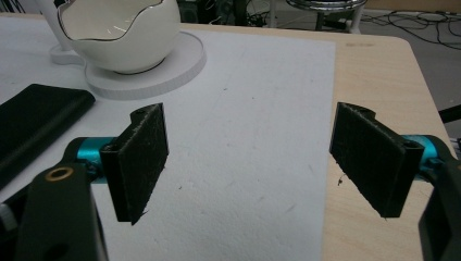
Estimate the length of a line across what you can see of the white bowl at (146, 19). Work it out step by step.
Real size ≈ 11.7 cm
Edges: (67, 36), (175, 36)
Size in pixels = 175 - 67 = 108 px
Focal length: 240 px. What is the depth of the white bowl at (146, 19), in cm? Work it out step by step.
Depth = focal length * real size / size in pixels = 240 * 11.7 / 108 = 26.0 cm
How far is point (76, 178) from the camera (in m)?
0.065
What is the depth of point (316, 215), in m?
0.169
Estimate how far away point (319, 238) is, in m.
0.158
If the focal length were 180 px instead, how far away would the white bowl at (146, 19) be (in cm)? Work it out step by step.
Depth = focal length * real size / size in pixels = 180 * 11.7 / 108 = 19.5 cm
